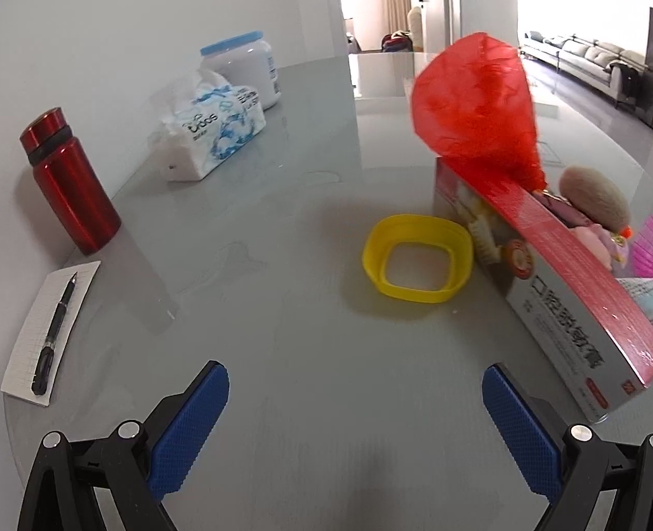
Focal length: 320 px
the point at column 336, row 107 camera depth:
48.9cm
the point at column 218, row 208 compared to the point at column 364, row 49, nearer:
the point at column 218, row 208
the point at column 575, row 291 depth estimate:
11.7cm
farther one between the point at column 165, row 72 and the point at column 567, row 397:
the point at column 165, row 72
the point at column 555, row 293 camera range:
13.3cm
Euclidean distance the point at column 165, row 72 to the point at column 567, row 397:
77.6cm
